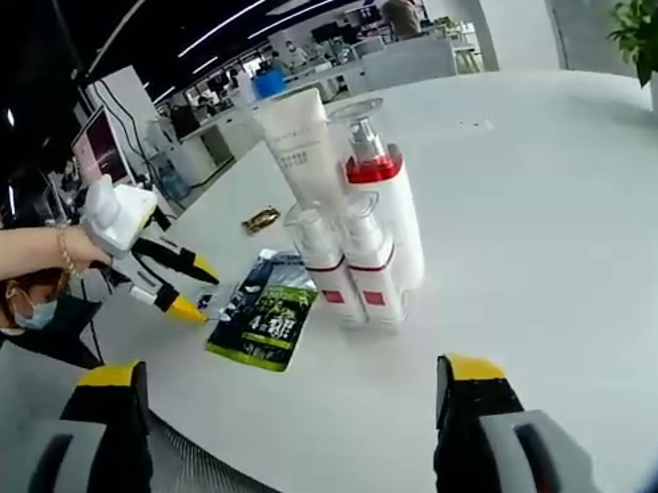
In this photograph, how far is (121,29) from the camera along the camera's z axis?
1.902m

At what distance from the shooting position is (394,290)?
7.52 inches

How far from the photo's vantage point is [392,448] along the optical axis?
0.488 ft

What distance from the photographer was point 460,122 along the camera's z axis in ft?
1.604

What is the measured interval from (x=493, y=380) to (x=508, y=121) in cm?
54.7

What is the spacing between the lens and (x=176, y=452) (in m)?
0.178

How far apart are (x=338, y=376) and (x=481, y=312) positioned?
128mm

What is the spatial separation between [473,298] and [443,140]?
13.61 inches

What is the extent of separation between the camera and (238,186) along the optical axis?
64.8 centimetres

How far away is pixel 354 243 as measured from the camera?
17.2 cm

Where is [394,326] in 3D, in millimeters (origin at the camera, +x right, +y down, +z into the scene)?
(54, 64, 218)

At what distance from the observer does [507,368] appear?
0.158 meters

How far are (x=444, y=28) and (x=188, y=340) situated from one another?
4330 mm

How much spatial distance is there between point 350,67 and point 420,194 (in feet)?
7.583

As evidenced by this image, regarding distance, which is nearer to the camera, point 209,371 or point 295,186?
point 295,186

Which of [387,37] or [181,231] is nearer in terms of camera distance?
[181,231]

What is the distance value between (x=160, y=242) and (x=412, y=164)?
0.389m

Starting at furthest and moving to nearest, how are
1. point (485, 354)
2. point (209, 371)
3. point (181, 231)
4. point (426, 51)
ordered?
1. point (426, 51)
2. point (181, 231)
3. point (209, 371)
4. point (485, 354)

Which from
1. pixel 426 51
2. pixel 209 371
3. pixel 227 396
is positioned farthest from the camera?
pixel 426 51

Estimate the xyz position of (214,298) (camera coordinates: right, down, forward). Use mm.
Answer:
(-148, 69, 340)

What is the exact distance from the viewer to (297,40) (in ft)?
13.151

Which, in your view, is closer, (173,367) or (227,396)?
(227,396)

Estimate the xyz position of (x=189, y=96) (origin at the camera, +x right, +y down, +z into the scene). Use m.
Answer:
(-2.492, -2.791, 4.148)
